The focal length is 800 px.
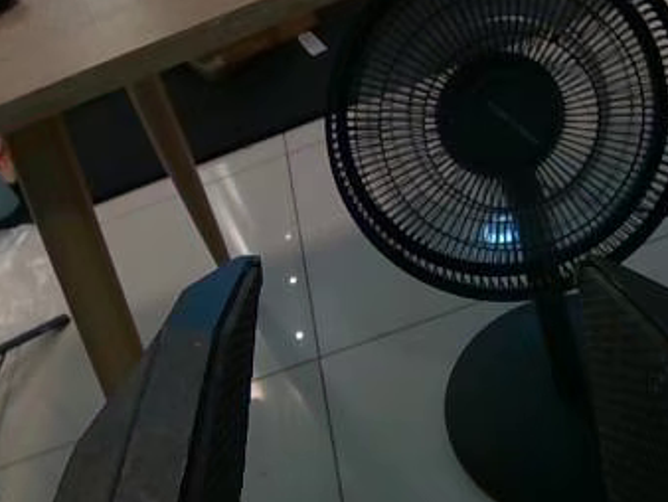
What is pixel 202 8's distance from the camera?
0.451 meters

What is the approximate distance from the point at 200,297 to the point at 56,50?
1.463 feet

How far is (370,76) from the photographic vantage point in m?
0.698

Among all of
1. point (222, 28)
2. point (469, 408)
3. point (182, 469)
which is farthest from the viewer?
point (469, 408)

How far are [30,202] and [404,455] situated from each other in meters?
0.592

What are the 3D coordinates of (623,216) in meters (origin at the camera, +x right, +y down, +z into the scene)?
(0.253, -0.031, 0.701)

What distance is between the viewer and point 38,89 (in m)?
0.452

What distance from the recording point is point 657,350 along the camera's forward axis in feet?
0.276

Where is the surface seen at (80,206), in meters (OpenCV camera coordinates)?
(-0.198, -0.036, 0.626)

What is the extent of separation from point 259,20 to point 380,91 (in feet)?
0.884

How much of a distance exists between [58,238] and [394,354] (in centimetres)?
61.7

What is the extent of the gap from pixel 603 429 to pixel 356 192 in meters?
0.641

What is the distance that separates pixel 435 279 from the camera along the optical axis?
73.1 centimetres

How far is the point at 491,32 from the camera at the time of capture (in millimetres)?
680

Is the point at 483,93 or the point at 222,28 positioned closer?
the point at 222,28

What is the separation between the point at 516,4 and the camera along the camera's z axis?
66.9 centimetres

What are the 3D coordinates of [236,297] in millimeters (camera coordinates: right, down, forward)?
(-11, 5, 90)

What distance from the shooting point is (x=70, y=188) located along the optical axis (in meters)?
0.617

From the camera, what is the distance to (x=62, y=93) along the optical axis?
0.460 meters

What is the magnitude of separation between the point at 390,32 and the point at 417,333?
0.567 meters

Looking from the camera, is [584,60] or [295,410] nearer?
[584,60]

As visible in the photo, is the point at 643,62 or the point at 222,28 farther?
the point at 643,62

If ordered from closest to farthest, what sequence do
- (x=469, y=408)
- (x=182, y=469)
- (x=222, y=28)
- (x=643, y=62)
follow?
(x=182, y=469) < (x=222, y=28) < (x=643, y=62) < (x=469, y=408)
